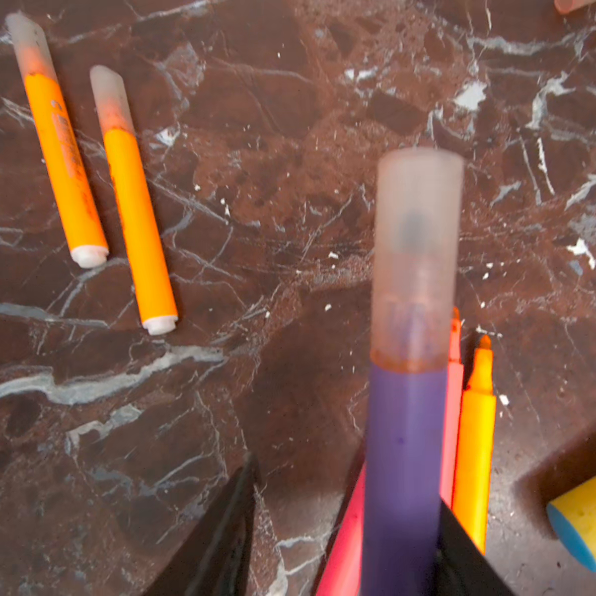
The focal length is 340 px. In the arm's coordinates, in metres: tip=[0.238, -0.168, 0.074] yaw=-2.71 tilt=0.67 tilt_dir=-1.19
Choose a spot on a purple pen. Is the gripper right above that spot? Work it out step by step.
Purple pen: pixel (405, 453)
Going straight down, the gripper lands at: (319, 440)
Gap right in the picture ≈ 0.012 m
Gap up in the picture ≈ 0.017 m (measured parallel to the ground, though from here the point appears below the landing spot)
Picture right, in the arm's axes = (cos(yaw), sin(yaw)) = (cos(-2.71), sin(-2.71)) = (-0.908, -0.418)
Picture up, in the arm's axes = (-sin(yaw), cos(yaw)) = (0.418, -0.908)
Move = gap right · picture right + gap up · picture up = 0.012 · (-0.908, -0.418) + 0.017 · (0.418, -0.908) = (-0.004, -0.020) m
New position = tip + move = (0.238, -0.168) + (-0.004, -0.020) = (0.234, -0.188) m
Length of the move = √((-0.004)² + (-0.020)²) = 0.02040 m
Lined up (within 0.02 m)? 0.02040 ≥ 0.02, so no
